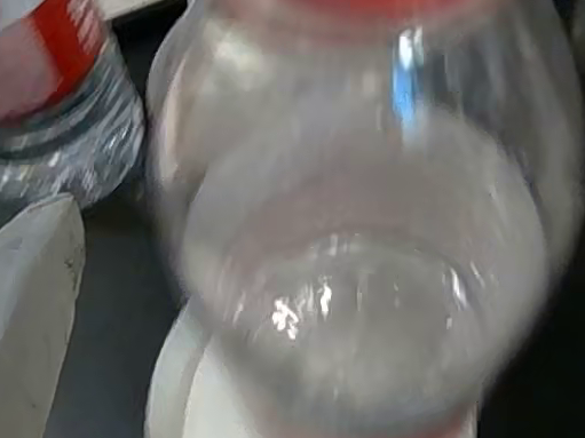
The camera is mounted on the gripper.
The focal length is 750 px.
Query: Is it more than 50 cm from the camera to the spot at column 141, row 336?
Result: No
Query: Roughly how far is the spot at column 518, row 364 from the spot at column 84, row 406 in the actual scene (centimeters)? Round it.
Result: 15
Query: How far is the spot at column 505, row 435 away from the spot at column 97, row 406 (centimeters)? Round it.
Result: 14
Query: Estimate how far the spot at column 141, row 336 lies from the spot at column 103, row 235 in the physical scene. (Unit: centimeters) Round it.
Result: 5
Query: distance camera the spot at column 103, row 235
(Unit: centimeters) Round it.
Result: 30
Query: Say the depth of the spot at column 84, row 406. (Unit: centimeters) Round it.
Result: 26
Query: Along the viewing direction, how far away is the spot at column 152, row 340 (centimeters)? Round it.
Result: 27
